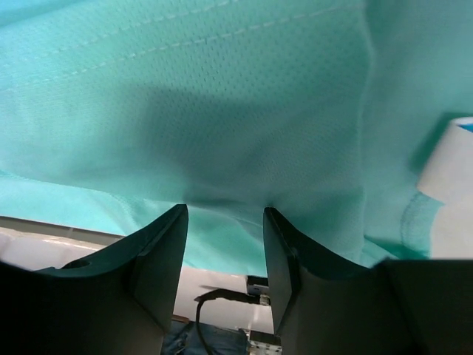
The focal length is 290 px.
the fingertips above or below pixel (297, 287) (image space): above
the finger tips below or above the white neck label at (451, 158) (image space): below
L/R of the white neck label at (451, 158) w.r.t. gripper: right
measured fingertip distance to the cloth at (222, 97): 7 cm
